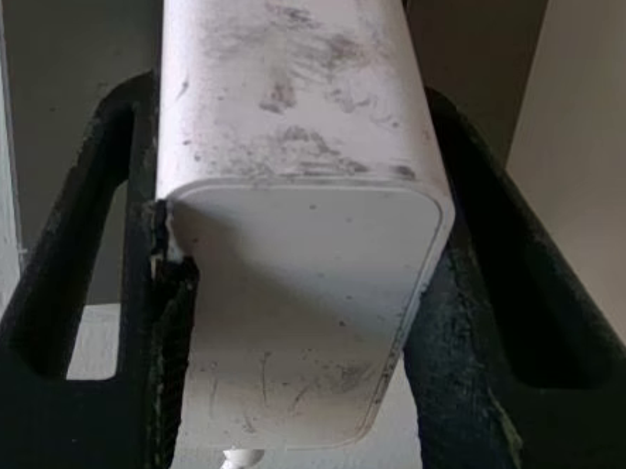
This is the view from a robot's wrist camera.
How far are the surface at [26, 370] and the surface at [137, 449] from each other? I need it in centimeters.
1.2 centimeters

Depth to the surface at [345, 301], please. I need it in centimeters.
10.5 centimeters

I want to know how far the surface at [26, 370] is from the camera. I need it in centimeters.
7.8 centimeters

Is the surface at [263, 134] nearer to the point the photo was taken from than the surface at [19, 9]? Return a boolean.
true

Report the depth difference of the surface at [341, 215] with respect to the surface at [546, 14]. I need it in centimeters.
-7.1 centimeters

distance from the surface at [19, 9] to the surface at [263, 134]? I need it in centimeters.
5.9 centimeters

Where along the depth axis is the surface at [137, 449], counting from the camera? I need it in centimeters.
7.4 centimeters

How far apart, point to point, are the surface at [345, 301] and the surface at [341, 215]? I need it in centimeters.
1.5 centimeters

